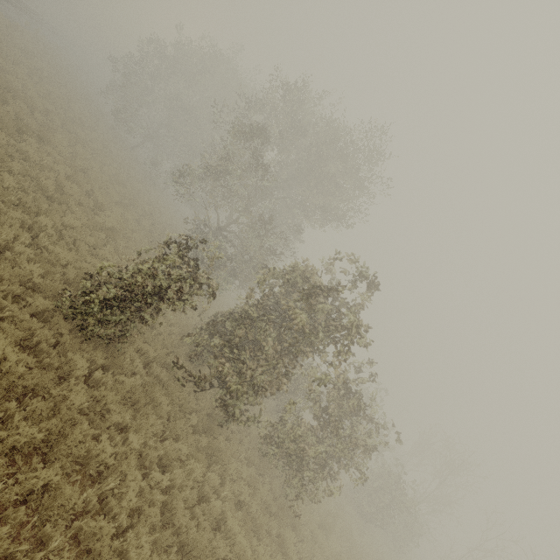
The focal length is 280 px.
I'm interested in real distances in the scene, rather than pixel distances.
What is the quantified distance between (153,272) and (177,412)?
4.75 meters

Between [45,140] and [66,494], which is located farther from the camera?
[45,140]

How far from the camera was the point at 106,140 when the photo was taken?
83.4 ft

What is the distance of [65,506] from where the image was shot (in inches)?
184

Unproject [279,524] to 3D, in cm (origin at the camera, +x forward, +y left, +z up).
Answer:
(970, 2, -848)

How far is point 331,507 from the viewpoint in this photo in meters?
15.6

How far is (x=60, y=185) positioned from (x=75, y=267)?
4.94 m

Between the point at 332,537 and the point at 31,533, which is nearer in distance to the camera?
the point at 31,533

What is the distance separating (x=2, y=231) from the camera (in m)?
6.54

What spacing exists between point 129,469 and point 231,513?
4.07 m

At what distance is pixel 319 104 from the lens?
20.2 meters

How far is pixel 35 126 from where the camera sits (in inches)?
514

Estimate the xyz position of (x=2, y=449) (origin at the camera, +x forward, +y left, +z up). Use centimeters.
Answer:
(432, 429, -261)

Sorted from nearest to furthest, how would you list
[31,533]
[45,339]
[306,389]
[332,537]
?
1. [31,533]
2. [45,339]
3. [332,537]
4. [306,389]

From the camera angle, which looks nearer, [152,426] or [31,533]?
[31,533]

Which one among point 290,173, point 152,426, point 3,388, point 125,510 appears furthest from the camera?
point 290,173

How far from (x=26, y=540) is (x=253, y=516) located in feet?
22.2

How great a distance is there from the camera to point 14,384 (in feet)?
17.2

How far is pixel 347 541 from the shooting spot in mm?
14469

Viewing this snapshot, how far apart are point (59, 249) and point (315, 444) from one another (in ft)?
35.1

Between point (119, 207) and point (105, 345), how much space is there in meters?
12.2

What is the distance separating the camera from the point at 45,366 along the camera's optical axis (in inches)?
233
